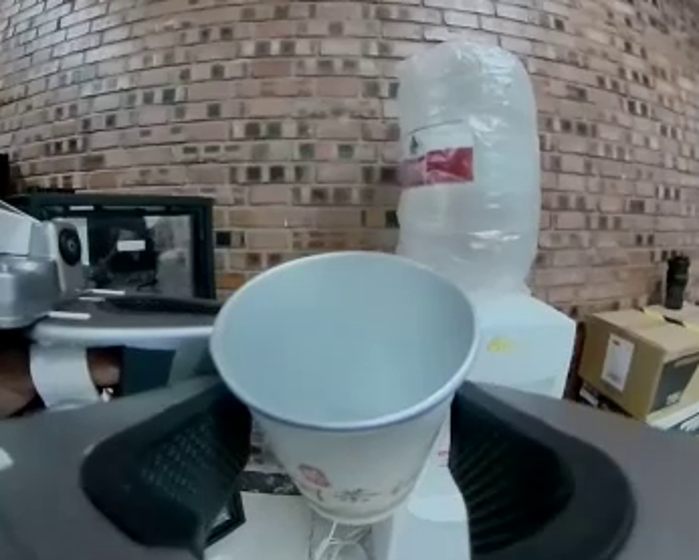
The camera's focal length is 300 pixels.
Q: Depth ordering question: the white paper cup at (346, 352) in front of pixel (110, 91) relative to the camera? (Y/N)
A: Y.
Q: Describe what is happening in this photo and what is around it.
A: A gripper with two dark, textured fingers holds an empty pale cup with a small printed design. Behind it is a white water dispenser topped by a large plastic-wrapped bottle, with a cardboard box to the right and a dark-framed screen or panel to the left. A patterned brick wall fills the background.
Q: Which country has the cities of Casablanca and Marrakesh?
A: Morocco
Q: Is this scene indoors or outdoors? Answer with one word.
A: Indoors
